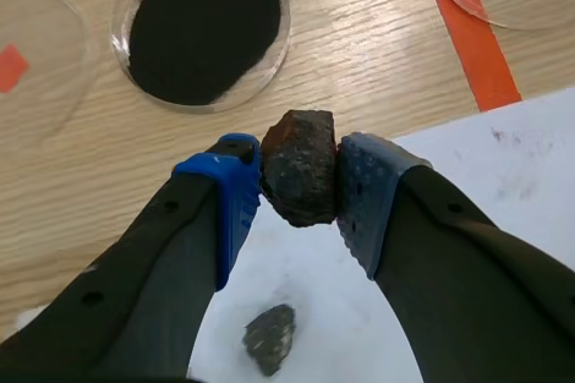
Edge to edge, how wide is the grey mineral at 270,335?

0.022 metres

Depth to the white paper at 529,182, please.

0.213 metres

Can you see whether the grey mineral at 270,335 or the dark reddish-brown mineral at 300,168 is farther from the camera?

the grey mineral

